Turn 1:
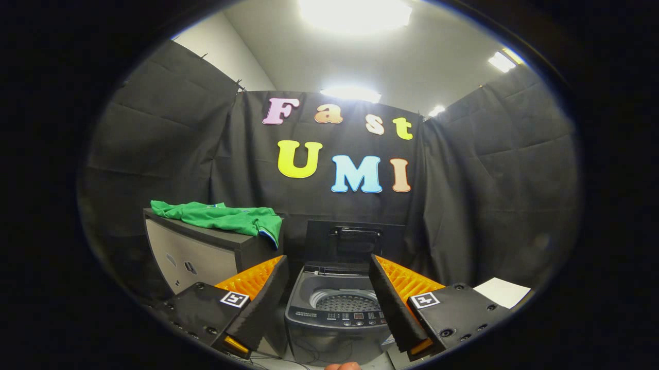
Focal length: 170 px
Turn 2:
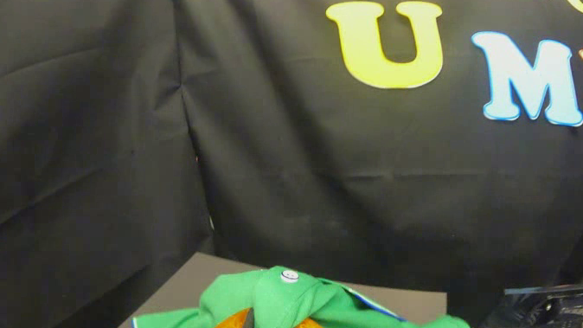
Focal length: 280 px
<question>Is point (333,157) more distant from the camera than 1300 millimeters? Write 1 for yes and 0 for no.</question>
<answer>0</answer>
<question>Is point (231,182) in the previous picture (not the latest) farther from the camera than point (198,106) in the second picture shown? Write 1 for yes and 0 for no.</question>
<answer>1</answer>
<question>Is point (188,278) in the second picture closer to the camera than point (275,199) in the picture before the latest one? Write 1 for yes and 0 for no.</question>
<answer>1</answer>
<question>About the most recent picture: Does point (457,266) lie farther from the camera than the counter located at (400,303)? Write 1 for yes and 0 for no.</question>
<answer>1</answer>
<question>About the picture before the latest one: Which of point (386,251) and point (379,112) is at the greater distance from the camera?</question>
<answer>point (379,112)</answer>
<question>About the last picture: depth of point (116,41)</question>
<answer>623 millimeters</answer>
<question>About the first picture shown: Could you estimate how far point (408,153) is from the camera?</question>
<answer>1242 millimeters</answer>
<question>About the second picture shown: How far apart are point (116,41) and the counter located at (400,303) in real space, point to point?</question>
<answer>955 millimeters</answer>
